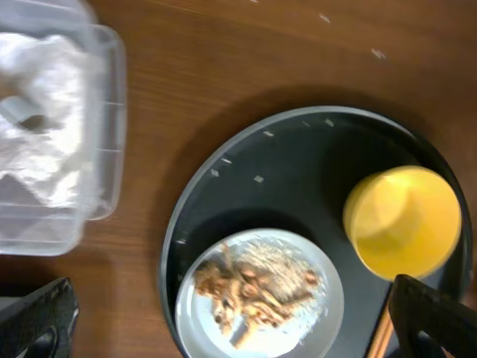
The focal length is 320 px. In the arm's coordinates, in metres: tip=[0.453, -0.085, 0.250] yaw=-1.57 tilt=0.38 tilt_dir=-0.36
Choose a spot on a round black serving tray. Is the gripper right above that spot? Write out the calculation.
Round black serving tray: pixel (276, 180)
Going straight down, the gripper lands at: (202, 186)
Gap right in the picture ≈ 0.082 m
Gap up in the picture ≈ 0.007 m
Picture right, in the arm's axes = (cos(yaw), sin(yaw)) = (cos(-1.57), sin(-1.57)) = (0.001, -1.000)
Picture up, in the arm's axes = (-sin(yaw), cos(yaw)) = (1.000, 0.001)
Move = gap right × picture right + gap up × picture up = 0.082 × (0.001, -1.000) + 0.007 × (1.000, 0.001) = (0.007, -0.082) m
New position = tip + move = (0.453, -0.085) + (0.007, -0.082) = (0.460, -0.167) m
Length of the move = √(0.007² + (-0.082)²) = 0.082 m
Lined up (within 0.02 m)? 0.082 ≥ 0.02, so no
